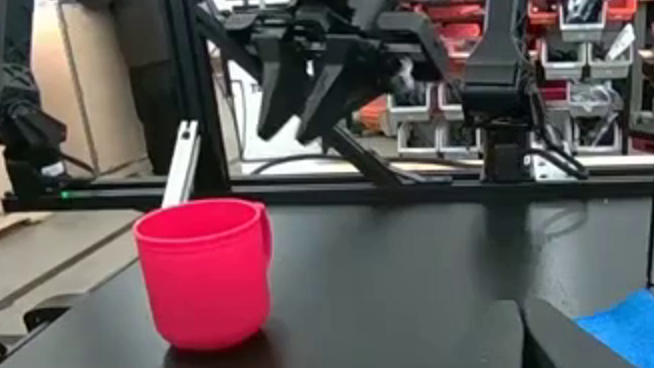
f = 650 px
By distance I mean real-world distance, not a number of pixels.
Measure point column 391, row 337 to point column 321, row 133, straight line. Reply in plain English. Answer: Roughly 155 millimeters.
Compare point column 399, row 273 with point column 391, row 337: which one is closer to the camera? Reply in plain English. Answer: Point column 391, row 337 is in front.
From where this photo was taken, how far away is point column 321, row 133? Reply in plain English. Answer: It's roughly 471 millimeters from the lens.
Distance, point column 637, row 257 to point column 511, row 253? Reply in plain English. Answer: Roughly 113 millimeters in a straight line.
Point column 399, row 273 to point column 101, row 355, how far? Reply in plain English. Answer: That's roughly 240 millimeters.
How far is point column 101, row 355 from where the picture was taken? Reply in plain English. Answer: About 502 millimeters.
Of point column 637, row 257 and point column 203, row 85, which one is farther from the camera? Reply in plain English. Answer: It would be point column 203, row 85.
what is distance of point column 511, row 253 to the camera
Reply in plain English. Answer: About 580 millimeters from the camera.
